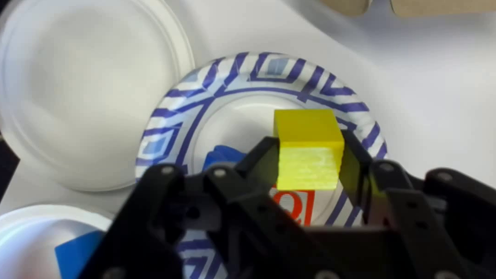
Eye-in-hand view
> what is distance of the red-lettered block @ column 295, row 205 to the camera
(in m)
The red-lettered block @ column 295, row 205 sits about 0.097 m away.
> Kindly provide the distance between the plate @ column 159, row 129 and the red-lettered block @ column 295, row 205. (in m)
About 0.125 m apart.
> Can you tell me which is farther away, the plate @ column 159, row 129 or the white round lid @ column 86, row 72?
I'd go with the white round lid.
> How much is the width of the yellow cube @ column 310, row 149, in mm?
The yellow cube @ column 310, row 149: about 29 mm.
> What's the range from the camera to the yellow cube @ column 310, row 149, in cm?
That's 15.2 cm.
